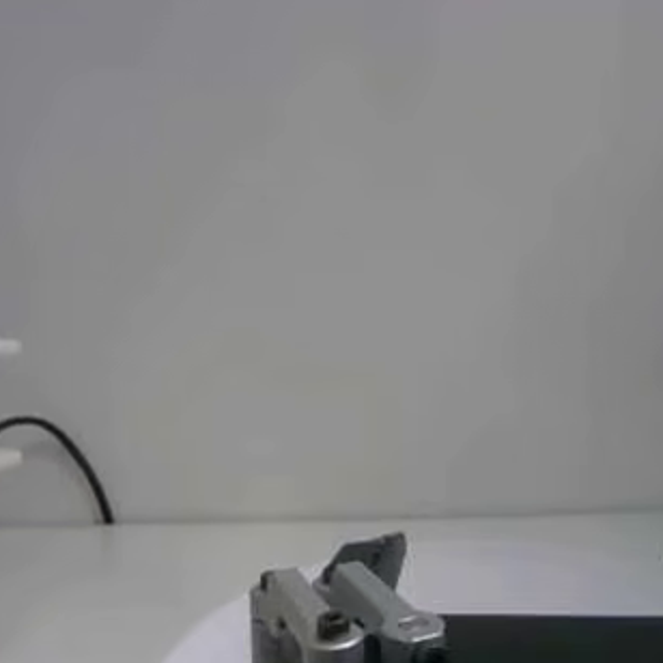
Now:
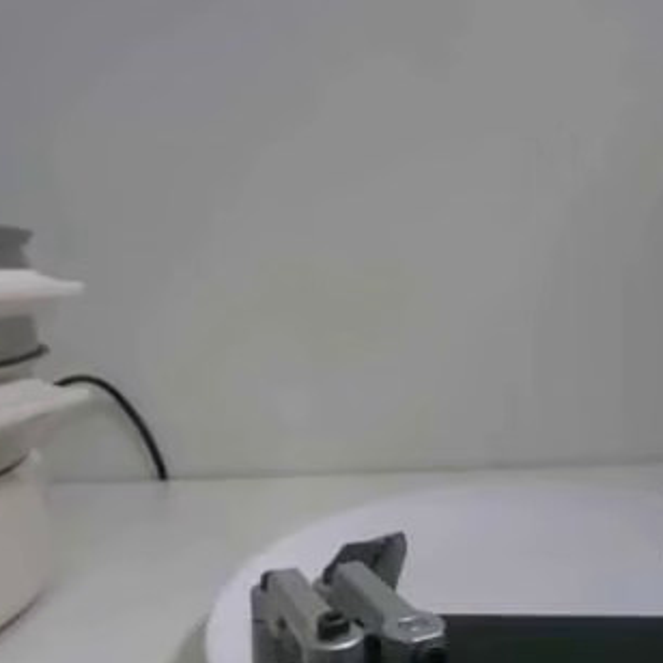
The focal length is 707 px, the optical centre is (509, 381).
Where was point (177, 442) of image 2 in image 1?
[124, 485]
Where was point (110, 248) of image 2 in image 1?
[59, 286]
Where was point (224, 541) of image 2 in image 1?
[167, 599]
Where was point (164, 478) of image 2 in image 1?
[109, 522]
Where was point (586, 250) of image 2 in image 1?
[549, 300]
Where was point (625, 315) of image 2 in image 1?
[586, 365]
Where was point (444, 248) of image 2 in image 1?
[405, 295]
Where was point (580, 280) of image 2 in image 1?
[542, 330]
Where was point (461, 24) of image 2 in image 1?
[428, 72]
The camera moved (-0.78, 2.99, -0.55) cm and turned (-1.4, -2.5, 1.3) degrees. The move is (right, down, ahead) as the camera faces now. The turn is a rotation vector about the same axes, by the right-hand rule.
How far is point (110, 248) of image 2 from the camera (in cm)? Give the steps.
Same point in image 1: (59, 286)
Lens distortion: small
Corrected for the turn = (59, 286) rotated by (1.4, 2.5, -1.3) degrees = (98, 281)
Disparity in y = 281 - 248 = 33 px
Pixels from centre = 281 - 381 = -100 px
Depth = (focal length · move down - pixels from centre · move ahead) / disparity = (707 · 2.99 - (-100) · (-0.55)) / 33 = (2113.93 - 55) / 33 = 2058.93 / 33 = 62.4 cm
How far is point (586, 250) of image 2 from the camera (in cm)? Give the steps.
Same point in image 1: (549, 300)
Lens distortion: small
Corrected for the turn = (549, 300) rotated by (1.4, 2.5, -1.3) degrees = (578, 281)
Disparity in y = 281 - 250 = 31 px
Pixels from centre = 281 - 381 = -100 px
Depth = (focal length · move down - pixels from centre · move ahead) / disparity = (707 · 2.99 - (-100) · (-0.55)) / 31 = (2113.93 - 55) / 31 = 2058.93 / 31 = 66.4 cm
